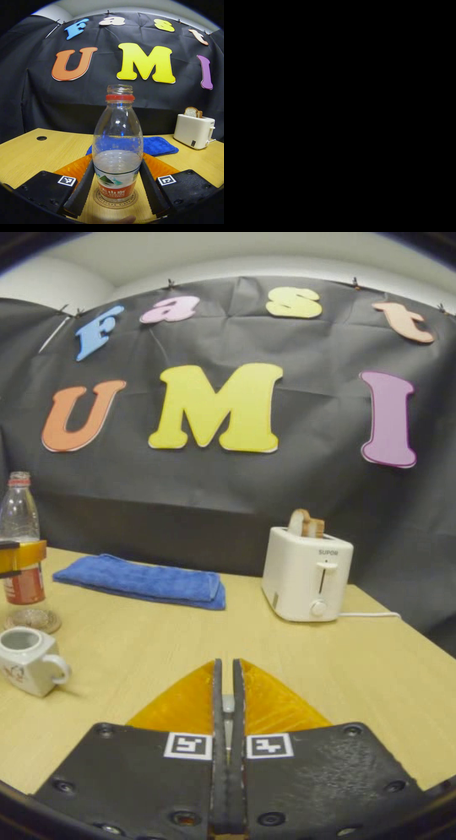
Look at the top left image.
Along the viewing direction, how far away is the surface at (x=48, y=61)?

Around 51.3 cm.

What's the z-distance of the surface at (x=103, y=72) from the camera?

Around 49.4 cm.

I want to know how far the surface at (x=164, y=115) is from the camera.

Around 48.2 cm.

What's the depth to the surface at (x=106, y=122)?

Around 9.9 cm.

